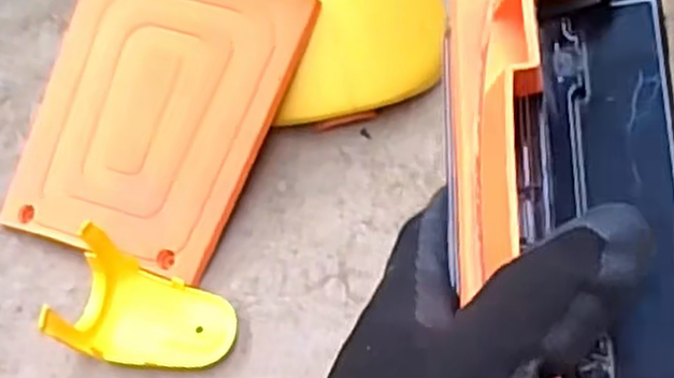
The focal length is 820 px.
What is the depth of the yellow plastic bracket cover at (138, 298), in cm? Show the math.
Opposite edges: (79, 237), (238, 320)
Actual span ~ 16.8 cm
Span in the image = sqrt((238 - 79)**2 + (320 - 237)**2) = 179 px
Distance = focal length * actual span / span in the image = 820 * 16.8 / 179 = 77.0 cm
